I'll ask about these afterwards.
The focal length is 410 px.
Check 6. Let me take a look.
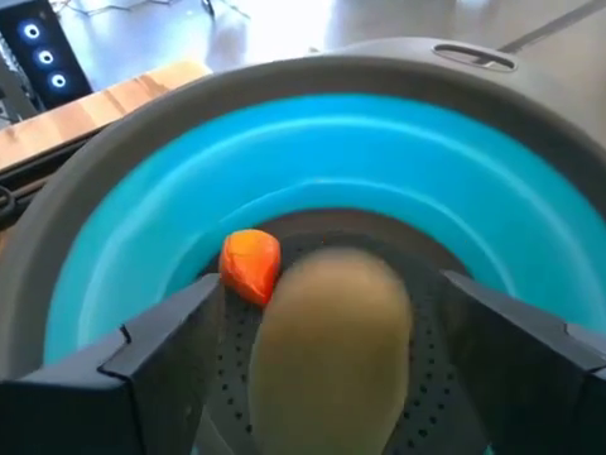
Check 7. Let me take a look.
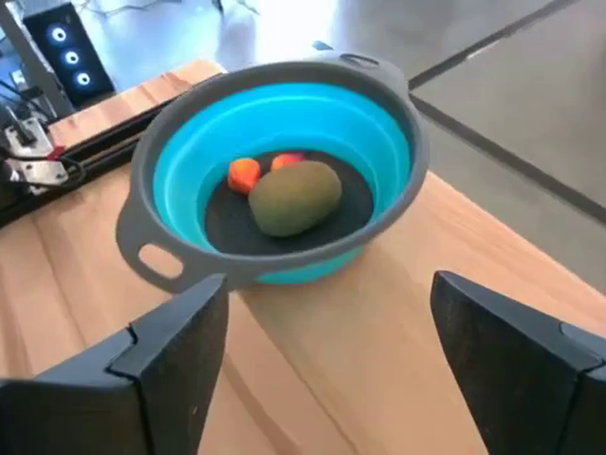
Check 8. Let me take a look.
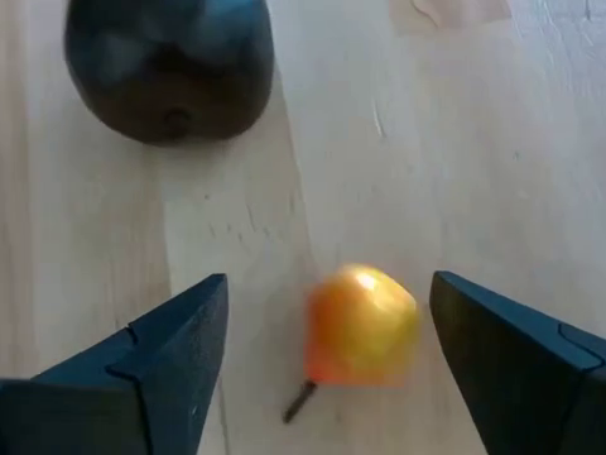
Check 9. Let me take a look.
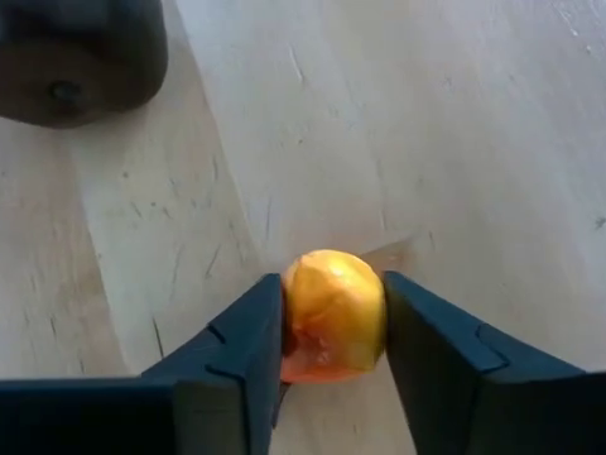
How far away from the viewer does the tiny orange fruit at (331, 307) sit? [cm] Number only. 9.3
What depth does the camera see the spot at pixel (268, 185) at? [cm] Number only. 12.4
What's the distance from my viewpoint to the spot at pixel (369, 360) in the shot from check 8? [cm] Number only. 11.0
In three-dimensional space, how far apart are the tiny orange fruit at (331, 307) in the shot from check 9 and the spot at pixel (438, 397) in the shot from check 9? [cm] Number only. 2.9
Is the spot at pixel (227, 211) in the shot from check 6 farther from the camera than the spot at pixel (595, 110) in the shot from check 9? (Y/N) Y
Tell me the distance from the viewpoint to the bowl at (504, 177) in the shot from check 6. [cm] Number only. 16.7
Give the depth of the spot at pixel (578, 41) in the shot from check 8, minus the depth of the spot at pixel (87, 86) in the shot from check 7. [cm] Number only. -205.8
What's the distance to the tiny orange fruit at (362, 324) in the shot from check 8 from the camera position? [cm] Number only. 10.9
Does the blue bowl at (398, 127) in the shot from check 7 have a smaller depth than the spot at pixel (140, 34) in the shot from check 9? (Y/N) N
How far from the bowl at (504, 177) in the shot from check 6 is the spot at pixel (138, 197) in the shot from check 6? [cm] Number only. 14.8
